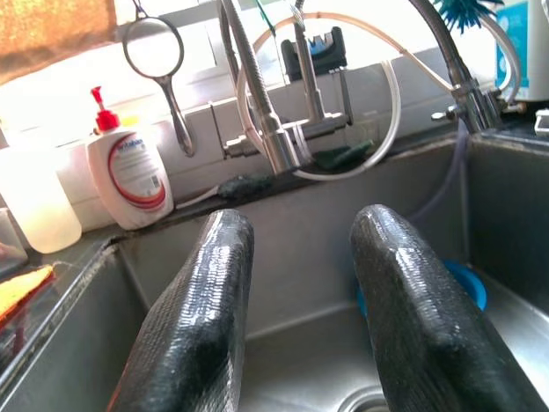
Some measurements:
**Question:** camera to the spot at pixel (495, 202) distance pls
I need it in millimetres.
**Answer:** Depth: 460 millimetres.

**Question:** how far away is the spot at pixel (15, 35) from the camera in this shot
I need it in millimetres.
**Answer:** 436 millimetres, roughly.

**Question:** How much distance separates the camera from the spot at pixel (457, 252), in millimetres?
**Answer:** Looks like 545 millimetres.

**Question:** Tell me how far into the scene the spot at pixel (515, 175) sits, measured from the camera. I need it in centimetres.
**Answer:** I'd say 41.8 centimetres.

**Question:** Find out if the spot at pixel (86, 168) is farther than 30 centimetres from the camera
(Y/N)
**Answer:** Y

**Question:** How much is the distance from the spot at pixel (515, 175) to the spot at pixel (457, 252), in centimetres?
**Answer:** Just about 16.9 centimetres.

